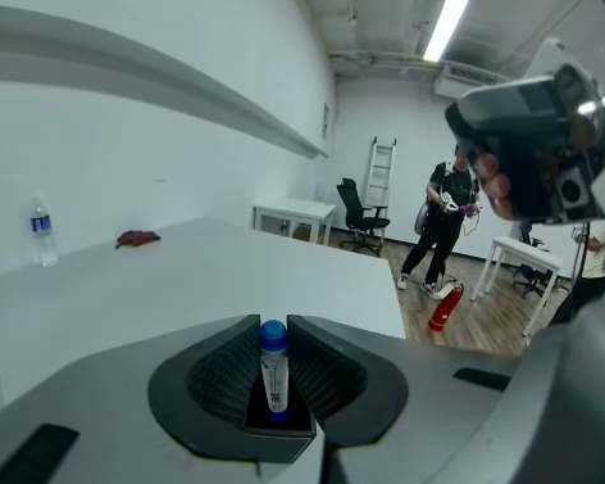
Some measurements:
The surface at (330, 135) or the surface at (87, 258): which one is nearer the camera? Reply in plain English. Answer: The surface at (87, 258) is nearer.
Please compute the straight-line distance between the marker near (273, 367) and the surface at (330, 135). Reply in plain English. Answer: I'd say 10.7 feet.
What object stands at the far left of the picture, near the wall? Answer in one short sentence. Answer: It is a clear plastic bottle with a blue label.
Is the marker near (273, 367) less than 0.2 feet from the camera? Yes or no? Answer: No
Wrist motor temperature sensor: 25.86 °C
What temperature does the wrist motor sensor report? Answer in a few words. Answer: 25.86 °C
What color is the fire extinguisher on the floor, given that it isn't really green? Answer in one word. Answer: Red
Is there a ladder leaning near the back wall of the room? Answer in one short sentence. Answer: Yes, a ladder is standing by the back wall.
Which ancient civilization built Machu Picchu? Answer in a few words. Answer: The Inca
